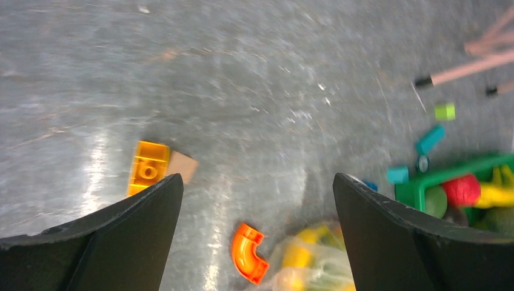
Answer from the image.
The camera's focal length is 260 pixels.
lateral delta fingertips to the green tray near (409, 191)
(Unit: cm) No need to be exact. Answer: 26 centimeters to the right
how much do we shift the wrist sideways to center the fingers on the small wooden block near (182, 165)
(Unit: cm) No need to be exact. Answer: 9 centimeters to the left
what's the forward distance to the small wooden block near (182, 165) from the fingertips along the approach axis
(Unit: cm) No need to be exact. Answer: 10 centimeters
What distance separates the green tray near (409, 191) from the camera, in cm? No need to be exact. Answer: 46 centimeters
